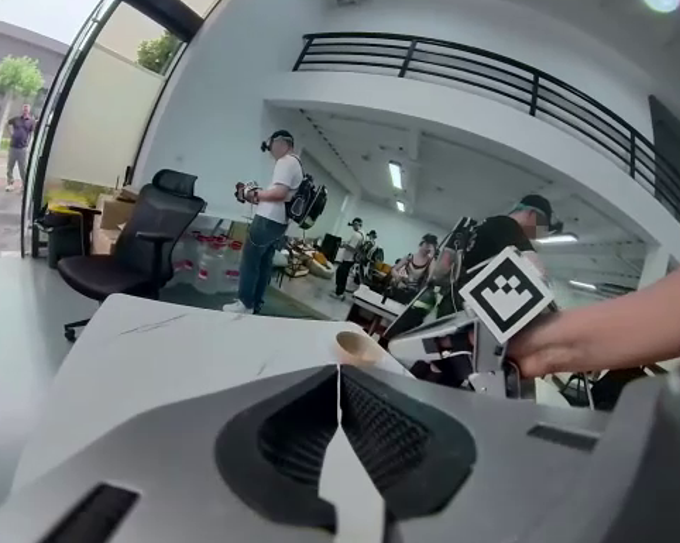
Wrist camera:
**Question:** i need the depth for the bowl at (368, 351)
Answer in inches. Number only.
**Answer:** 21.6

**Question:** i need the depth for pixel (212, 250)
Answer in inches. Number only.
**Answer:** 75.1

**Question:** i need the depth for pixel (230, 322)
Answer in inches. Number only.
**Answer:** 18.0

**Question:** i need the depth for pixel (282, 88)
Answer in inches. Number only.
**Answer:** 84.2

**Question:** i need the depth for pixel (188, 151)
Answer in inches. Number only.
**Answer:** 70.5

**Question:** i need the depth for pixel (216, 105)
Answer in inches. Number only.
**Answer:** 69.9

